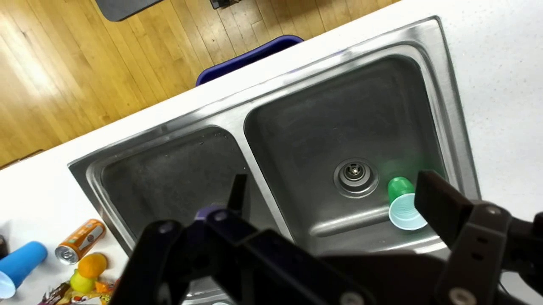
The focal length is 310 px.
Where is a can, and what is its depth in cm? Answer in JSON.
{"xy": [72, 249], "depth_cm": 69.1}
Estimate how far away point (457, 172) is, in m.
0.585
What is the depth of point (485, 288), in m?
0.072
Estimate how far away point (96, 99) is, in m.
1.718
